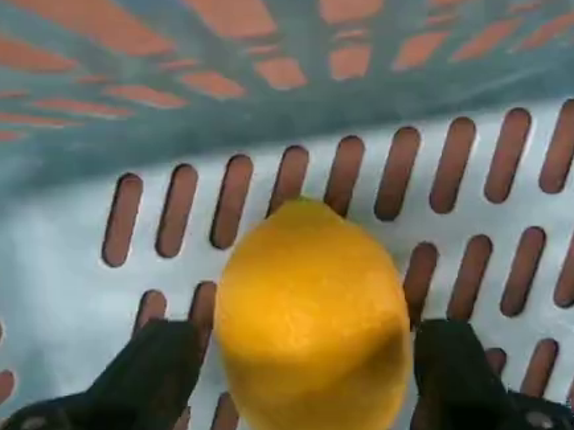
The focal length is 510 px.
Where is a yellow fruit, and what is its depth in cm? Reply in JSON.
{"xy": [314, 328], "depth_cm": 14.7}
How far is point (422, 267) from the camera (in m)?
0.204
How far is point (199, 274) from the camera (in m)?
0.203
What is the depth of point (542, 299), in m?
0.204
